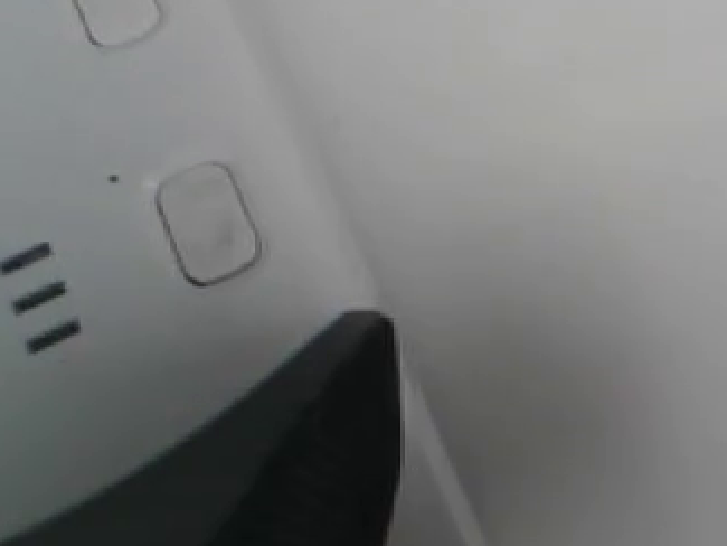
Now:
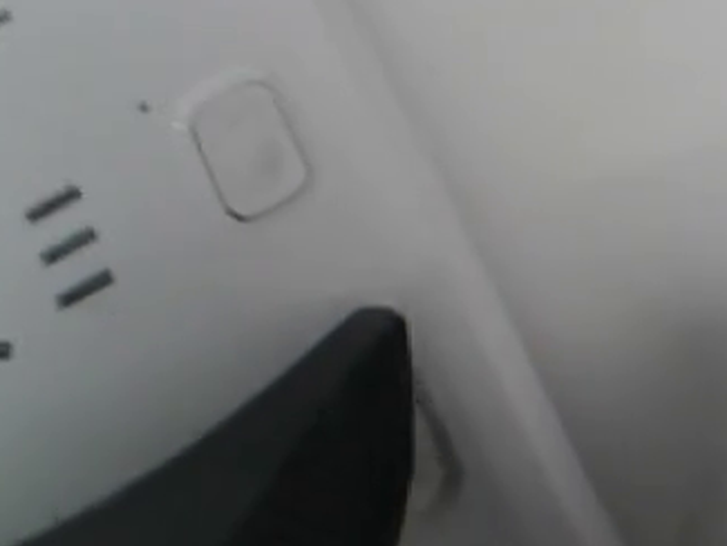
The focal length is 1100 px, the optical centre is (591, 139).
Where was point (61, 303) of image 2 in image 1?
[31, 347]
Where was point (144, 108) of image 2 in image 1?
[114, 179]
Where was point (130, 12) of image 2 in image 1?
[104, 90]
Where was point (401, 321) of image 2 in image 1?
on the gripper
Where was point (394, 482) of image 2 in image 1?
on the gripper
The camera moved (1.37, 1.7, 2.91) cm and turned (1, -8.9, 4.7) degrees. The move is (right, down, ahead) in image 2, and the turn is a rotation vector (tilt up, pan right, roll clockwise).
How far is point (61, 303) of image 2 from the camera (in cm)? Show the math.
In image 1: (31, 347)
Lens distortion: small
With the camera's turn undone = (31, 347) rotated by (-1, 8.9, -4.7) degrees = (248, 389)
Shift in x = 248 - 61 = 187 px
Pixels from centre = 248 - 591 = -343 px
Depth = (focal length * move right - pixels from centre * move ahead) / shift = (1100 * 1.37 - (-343) * 2.91) / 187 = (1507 - (-998.13)) / 187 = 2505.13 / 187 = 13.4 cm
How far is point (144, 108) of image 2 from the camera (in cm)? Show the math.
In image 1: (114, 179)
Lens distortion: small
With the camera's turn undone = (114, 179) rotated by (-1, 8.9, -4.7) degrees = (310, 226)
Shift in x = 310 - 144 = 166 px
Pixels from centre = 310 - 591 = -281 px
Depth = (focal length * move right - pixels from centre * move ahead) / shift = (1100 * 1.37 - (-281) * 2.91) / 166 = (1507 - (-817.71)) / 166 = 2324.71 / 166 = 14.0 cm
